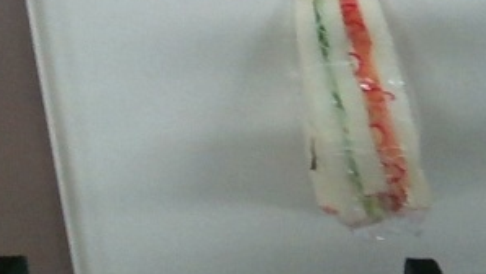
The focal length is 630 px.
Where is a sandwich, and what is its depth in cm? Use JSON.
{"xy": [359, 103], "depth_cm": 33.5}
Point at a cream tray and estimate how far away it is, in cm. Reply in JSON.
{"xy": [167, 87], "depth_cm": 39.9}
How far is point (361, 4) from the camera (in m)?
0.370
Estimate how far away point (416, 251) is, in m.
0.425
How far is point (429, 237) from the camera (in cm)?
42.3
